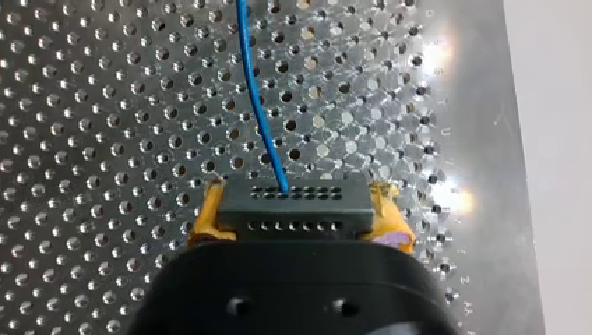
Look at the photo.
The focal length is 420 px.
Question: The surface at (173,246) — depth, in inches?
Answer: 11.7 in

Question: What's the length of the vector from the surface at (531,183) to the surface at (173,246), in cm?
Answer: 25.3 cm

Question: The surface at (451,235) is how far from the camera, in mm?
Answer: 286 mm

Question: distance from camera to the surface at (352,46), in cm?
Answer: 29.0 cm

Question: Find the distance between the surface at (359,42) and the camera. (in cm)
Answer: 29.0 cm

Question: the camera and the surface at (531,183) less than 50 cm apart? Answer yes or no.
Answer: yes

